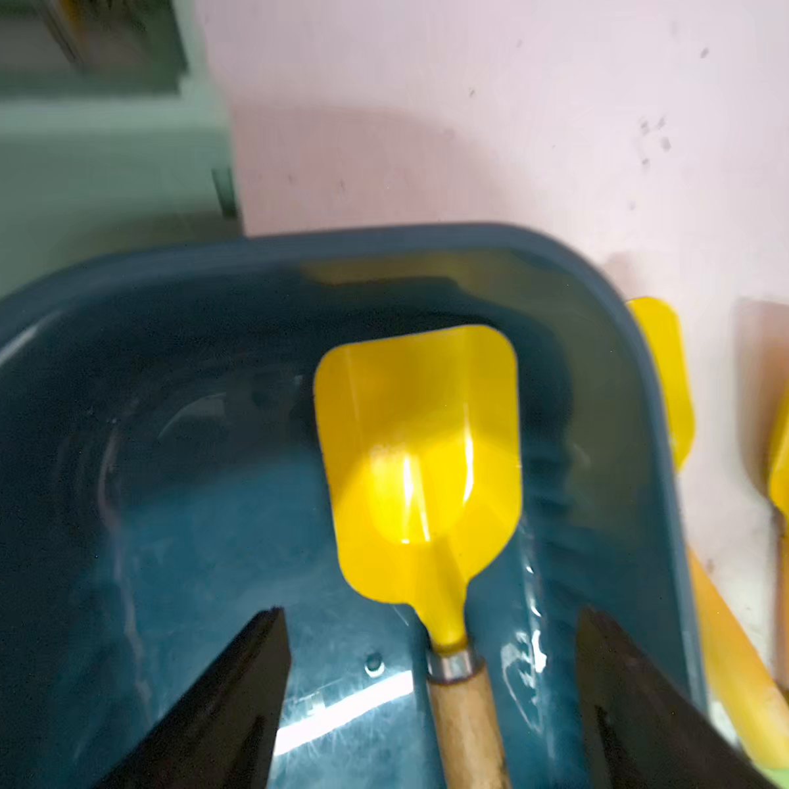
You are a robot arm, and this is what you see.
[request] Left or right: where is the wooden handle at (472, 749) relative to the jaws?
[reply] Right.
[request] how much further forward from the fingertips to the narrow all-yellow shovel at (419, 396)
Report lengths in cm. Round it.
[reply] 6 cm.
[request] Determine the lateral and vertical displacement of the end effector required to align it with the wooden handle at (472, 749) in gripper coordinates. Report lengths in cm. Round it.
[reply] 1 cm right, 7 cm down.
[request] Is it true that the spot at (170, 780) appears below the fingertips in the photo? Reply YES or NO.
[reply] YES.
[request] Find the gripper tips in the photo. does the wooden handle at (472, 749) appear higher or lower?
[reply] Lower.
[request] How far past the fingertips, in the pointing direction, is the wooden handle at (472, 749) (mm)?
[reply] 16 mm.
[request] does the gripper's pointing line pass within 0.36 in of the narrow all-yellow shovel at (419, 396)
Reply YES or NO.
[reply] NO.
